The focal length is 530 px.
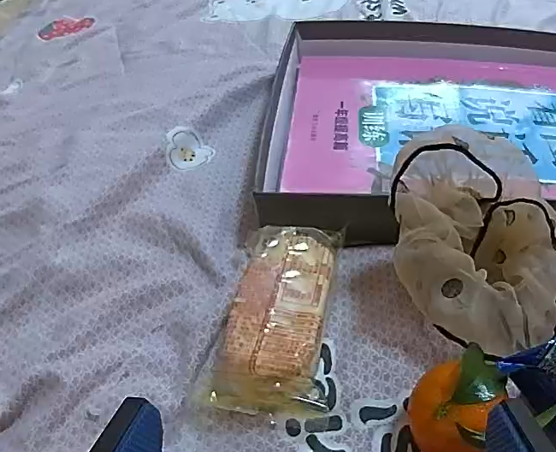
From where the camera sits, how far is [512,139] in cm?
32.3

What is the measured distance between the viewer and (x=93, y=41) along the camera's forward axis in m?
0.498

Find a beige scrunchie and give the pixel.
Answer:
(475,270)

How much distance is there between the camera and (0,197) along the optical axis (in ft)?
1.043

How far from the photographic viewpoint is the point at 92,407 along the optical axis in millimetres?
200

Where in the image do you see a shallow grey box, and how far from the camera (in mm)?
(496, 48), 402 mm

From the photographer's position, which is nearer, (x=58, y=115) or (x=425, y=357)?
(x=425, y=357)

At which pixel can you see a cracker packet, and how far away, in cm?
(278,322), 21.2 cm

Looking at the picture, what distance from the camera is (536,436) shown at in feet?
0.293

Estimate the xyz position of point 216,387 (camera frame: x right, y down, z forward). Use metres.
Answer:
(-0.026, 0.065, 0.207)

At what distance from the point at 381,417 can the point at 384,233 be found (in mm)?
98

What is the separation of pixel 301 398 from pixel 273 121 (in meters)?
0.180

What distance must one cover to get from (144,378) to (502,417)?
15.6 cm

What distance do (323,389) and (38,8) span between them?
2.086 feet

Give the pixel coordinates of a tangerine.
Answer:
(445,416)

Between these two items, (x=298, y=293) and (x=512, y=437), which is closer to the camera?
(x=512, y=437)

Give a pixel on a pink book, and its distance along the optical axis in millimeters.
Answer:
[329,133], 343 millimeters

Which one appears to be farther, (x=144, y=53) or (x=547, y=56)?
(x=144, y=53)

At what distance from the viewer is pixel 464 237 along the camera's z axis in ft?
0.715

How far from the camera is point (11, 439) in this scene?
19.0 centimetres

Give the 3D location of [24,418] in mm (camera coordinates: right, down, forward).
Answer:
(-110, 79, 197)

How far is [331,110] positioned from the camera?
0.364 meters

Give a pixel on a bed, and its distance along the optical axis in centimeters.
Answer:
(13, 228), 29.3 centimeters
